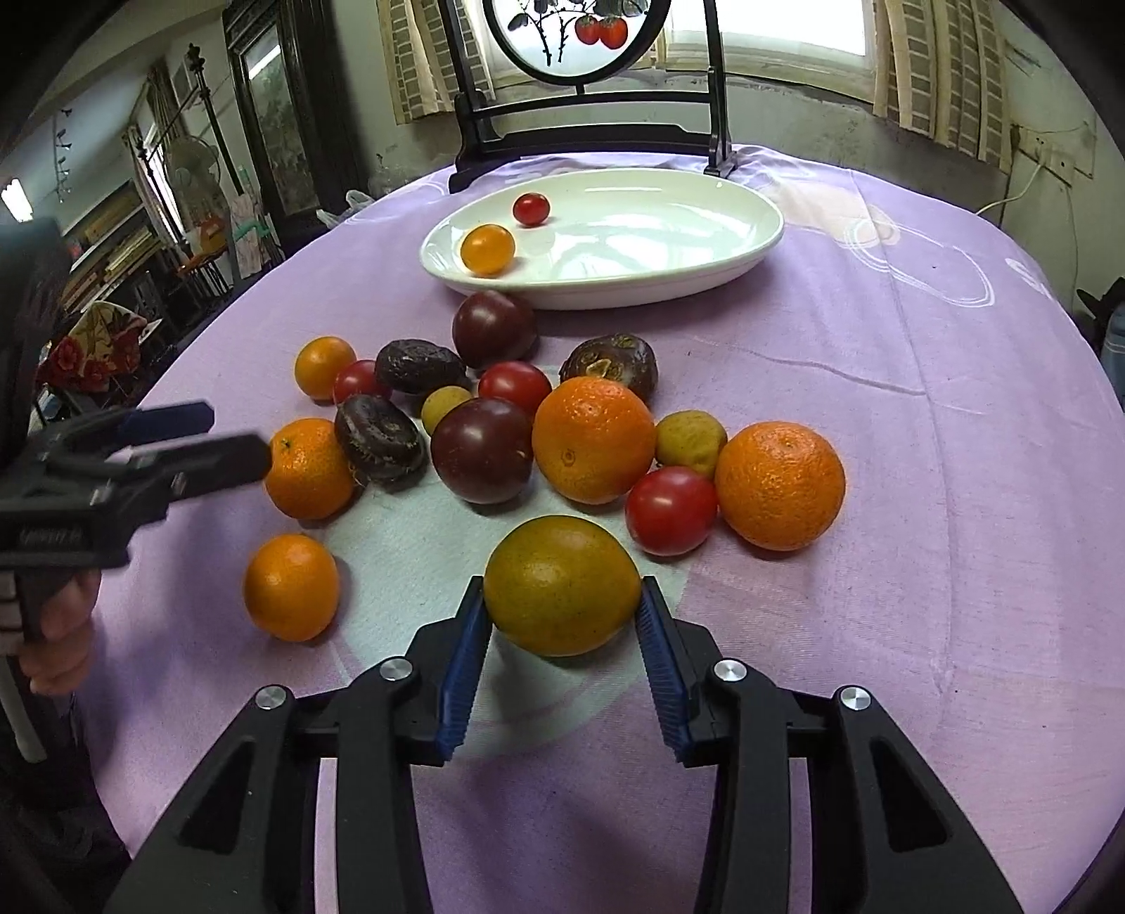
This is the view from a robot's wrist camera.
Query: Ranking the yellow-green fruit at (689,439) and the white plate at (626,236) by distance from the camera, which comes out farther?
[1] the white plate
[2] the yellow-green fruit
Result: [1]
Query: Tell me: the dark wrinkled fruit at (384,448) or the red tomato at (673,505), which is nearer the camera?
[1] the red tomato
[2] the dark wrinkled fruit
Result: [1]
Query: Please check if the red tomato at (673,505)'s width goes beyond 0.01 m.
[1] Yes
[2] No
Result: [1]
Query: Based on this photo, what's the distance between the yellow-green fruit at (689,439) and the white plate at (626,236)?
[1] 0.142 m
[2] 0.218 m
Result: [2]
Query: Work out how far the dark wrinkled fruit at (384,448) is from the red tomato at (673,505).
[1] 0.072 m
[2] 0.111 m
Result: [2]
